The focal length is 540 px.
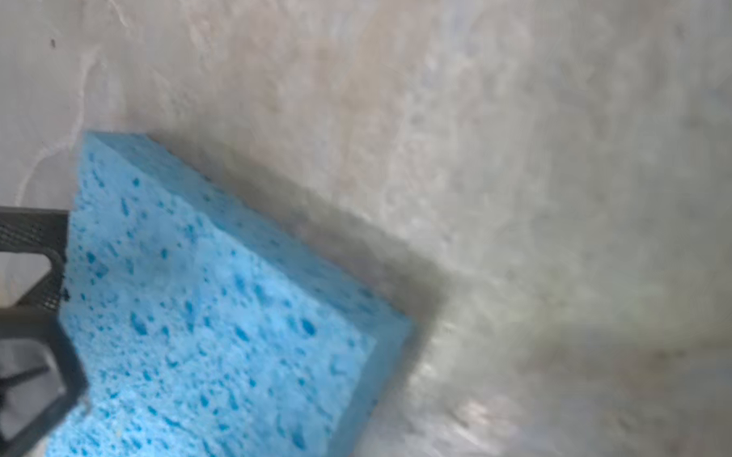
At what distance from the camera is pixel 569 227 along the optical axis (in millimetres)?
81

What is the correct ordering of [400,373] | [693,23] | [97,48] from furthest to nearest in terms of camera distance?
[97,48], [400,373], [693,23]

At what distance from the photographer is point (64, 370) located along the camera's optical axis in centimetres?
7.5

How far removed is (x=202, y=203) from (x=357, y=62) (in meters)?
0.04

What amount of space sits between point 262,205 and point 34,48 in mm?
85

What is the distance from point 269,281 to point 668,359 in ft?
0.18

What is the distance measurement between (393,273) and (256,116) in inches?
1.52

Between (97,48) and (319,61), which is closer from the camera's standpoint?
(319,61)

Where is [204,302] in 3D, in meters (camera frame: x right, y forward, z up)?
(-0.030, 0.095, -0.013)

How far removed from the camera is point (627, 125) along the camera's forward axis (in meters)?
0.08

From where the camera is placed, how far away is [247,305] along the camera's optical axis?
91mm

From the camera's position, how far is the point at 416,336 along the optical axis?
0.306 ft

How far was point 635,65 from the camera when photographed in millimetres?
77

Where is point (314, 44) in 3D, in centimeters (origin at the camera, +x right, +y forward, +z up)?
(-1.0, 9.8, 2.9)

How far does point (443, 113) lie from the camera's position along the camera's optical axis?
0.290 feet

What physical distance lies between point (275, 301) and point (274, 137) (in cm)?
3.1

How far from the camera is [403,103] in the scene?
9.1 centimetres

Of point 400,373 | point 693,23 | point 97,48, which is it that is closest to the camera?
point 693,23

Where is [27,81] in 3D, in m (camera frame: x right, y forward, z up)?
(-0.094, 0.143, 0.038)

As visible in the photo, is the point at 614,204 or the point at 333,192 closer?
the point at 614,204

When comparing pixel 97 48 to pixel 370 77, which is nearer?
pixel 370 77

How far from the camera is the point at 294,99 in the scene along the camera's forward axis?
101mm

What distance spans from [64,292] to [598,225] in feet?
0.36
